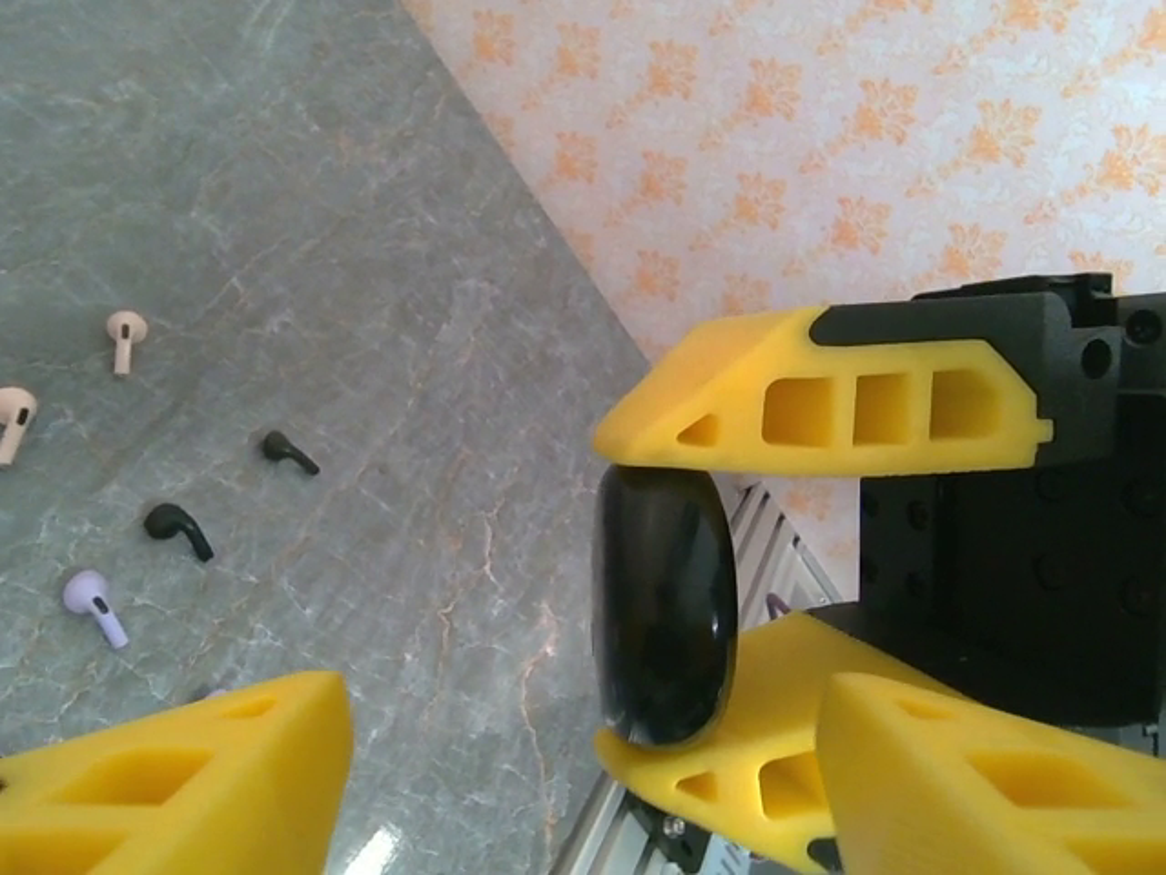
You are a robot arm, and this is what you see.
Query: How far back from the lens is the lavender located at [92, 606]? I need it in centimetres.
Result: 27.4cm
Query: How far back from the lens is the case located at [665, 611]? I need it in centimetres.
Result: 10.0cm
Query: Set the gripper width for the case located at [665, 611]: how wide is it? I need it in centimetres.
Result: 2.1cm
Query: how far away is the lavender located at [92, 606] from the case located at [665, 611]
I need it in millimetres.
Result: 268mm
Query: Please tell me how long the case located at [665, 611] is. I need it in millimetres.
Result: 41mm
